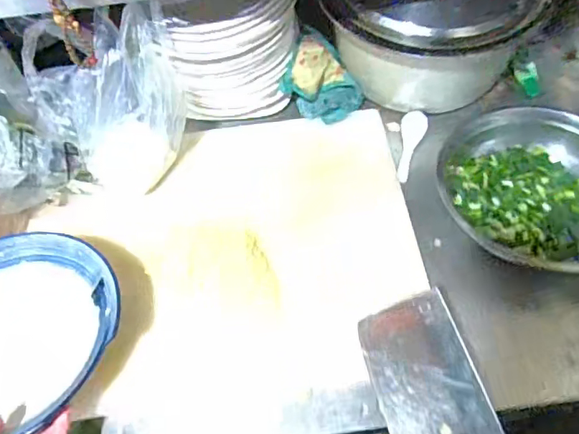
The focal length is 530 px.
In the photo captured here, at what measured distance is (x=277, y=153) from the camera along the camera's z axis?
2.590 feet

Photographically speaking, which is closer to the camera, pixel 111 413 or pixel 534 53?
pixel 111 413

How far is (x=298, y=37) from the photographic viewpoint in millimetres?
793

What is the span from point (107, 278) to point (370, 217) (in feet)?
1.150

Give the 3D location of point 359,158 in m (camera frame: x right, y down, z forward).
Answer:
(0.103, -0.087, 0.774)

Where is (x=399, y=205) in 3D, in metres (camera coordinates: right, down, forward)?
(0.152, -0.016, 0.721)

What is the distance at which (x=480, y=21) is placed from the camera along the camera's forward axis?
0.694m

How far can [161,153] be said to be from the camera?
2.323 feet

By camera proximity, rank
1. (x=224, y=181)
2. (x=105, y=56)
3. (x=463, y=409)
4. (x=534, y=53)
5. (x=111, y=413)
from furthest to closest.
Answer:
(x=534, y=53) → (x=224, y=181) → (x=105, y=56) → (x=111, y=413) → (x=463, y=409)

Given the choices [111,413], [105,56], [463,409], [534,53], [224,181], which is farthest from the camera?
[534,53]

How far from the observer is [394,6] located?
2.350ft

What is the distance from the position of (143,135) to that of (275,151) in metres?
0.194

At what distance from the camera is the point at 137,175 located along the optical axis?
71.6 cm

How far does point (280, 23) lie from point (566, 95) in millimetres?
507

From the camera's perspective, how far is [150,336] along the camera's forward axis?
0.623 m

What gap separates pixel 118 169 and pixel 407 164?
1.326 feet

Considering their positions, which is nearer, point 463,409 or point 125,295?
point 463,409

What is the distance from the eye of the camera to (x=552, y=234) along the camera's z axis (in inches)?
26.17

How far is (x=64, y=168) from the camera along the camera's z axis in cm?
71.9

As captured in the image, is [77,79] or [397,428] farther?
[77,79]

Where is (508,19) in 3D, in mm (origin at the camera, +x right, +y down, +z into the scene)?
(288, -260, 687)

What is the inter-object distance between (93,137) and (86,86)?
0.236 feet

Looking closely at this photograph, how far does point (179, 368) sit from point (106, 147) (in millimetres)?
316
